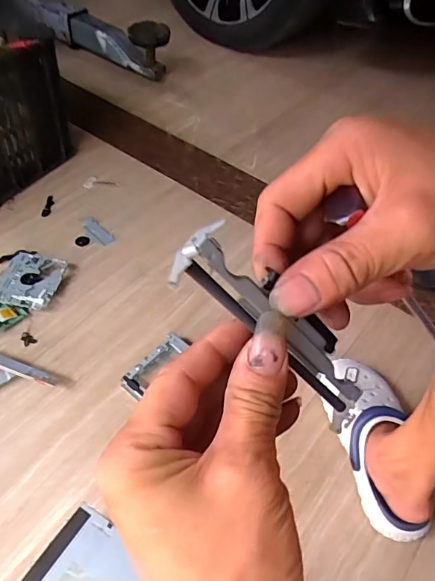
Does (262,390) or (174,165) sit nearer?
(262,390)

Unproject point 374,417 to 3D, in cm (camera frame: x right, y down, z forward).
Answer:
(22.6, 18.4, 64.5)

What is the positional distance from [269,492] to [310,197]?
12.5cm

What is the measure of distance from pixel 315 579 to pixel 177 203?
821 mm

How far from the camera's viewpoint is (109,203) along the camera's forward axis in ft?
3.46

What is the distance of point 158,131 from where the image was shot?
1.25m

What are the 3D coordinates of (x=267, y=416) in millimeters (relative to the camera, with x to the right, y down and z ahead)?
(20, 51, 178)

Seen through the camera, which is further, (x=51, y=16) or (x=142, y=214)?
(x=51, y=16)

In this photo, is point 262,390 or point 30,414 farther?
point 30,414

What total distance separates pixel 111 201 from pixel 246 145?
0.43m

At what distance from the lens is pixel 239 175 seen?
1.17 meters

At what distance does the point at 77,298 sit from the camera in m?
0.89

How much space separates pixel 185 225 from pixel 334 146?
2.831ft

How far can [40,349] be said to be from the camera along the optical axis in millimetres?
803

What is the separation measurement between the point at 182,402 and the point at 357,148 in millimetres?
127

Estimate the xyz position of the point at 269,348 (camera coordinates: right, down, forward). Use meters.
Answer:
(0.022, 0.024, 0.187)

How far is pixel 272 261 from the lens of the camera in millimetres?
206

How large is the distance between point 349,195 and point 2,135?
976mm

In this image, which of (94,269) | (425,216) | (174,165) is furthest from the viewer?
(174,165)

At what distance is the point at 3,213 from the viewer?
1025 mm

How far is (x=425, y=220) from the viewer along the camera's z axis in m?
0.18

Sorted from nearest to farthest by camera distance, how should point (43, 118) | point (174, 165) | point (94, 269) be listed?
point (94, 269)
point (43, 118)
point (174, 165)

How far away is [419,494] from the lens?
579 millimetres
